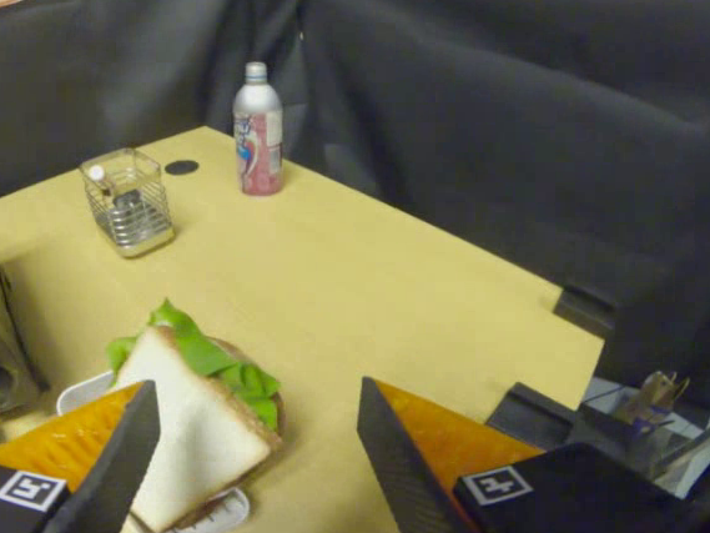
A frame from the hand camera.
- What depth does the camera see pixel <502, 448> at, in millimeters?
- approximately 101 mm
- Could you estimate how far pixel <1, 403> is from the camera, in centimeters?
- approximately 18.9 cm
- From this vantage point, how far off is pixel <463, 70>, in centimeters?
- approximately 67.1 cm
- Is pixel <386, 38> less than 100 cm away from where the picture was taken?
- yes
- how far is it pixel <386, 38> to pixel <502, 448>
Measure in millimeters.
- approximately 855 mm
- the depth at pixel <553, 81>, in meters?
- approximately 0.586 m
